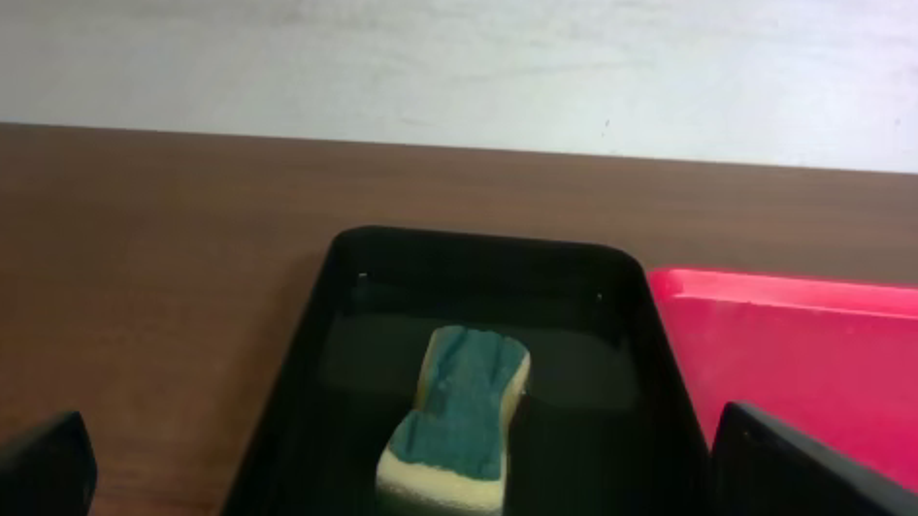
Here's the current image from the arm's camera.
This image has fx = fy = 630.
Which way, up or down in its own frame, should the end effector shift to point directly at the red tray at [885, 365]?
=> down
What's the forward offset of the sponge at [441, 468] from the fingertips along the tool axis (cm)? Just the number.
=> 11.7
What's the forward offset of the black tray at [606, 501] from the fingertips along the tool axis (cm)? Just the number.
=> 12.3
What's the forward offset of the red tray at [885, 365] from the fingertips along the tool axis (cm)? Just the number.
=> 21.7
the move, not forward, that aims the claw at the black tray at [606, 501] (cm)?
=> 8.8 right; 16.2 down
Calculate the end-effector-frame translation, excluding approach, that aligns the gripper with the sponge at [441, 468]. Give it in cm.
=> 1.5 right; 13.4 down
